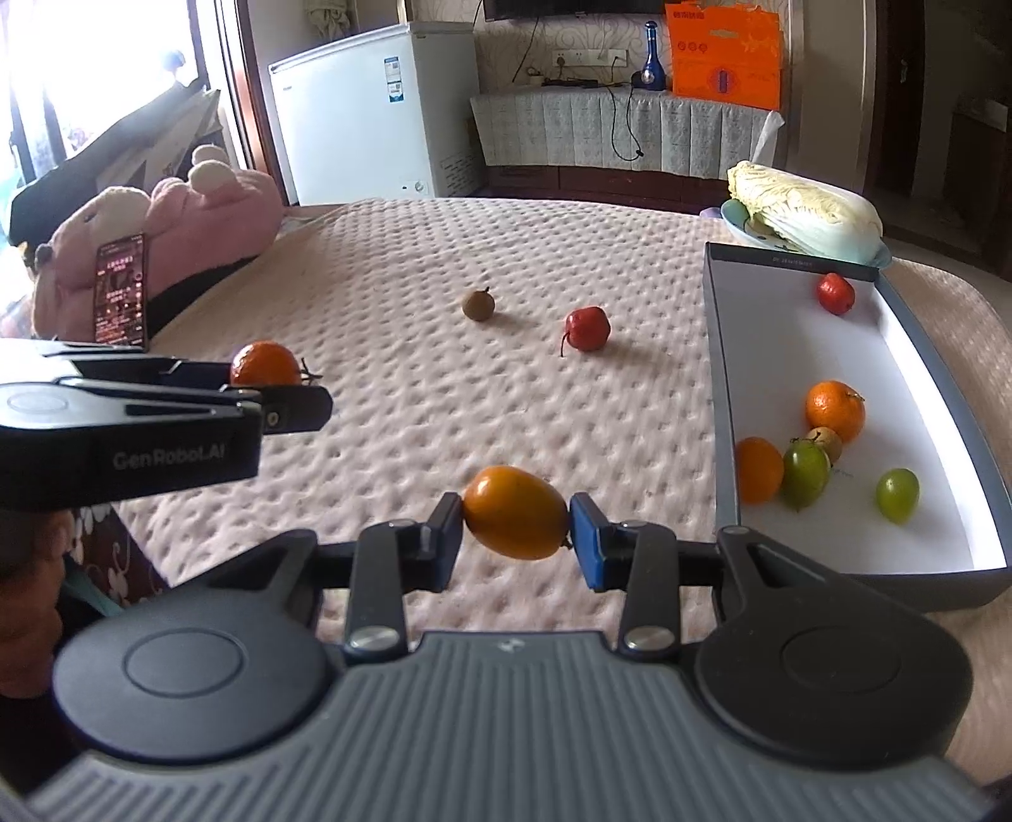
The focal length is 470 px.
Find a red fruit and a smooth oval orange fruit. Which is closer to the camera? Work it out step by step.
Red fruit: pixel (589, 328), depth ~ 31.9 cm
Smooth oval orange fruit: pixel (516, 511), depth ~ 13.6 cm
Compare the depths: 13.6 < 31.9
Answer: smooth oval orange fruit
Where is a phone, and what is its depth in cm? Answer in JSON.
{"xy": [120, 288], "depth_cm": 40.8}
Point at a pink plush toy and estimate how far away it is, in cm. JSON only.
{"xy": [189, 234], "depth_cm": 45.5}
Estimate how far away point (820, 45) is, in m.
1.224
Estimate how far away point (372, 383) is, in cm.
33.0
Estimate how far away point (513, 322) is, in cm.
37.2
